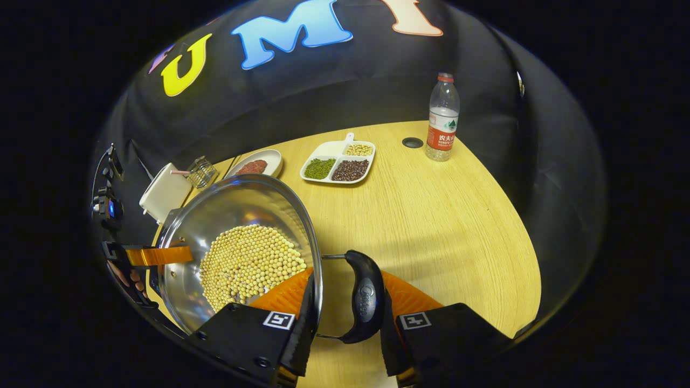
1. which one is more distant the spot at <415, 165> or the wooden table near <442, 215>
the spot at <415, 165>
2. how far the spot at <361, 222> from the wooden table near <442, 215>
13.3 centimeters
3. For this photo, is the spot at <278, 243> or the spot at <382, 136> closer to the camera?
the spot at <278, 243>
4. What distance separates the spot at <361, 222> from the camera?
27.4 centimeters
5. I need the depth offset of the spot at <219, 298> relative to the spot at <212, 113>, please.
-28.2 centimeters
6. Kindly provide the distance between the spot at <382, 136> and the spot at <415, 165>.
17.3 centimeters
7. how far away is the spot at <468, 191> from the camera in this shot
26.7 centimeters
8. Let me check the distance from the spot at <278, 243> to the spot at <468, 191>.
32.9 centimeters
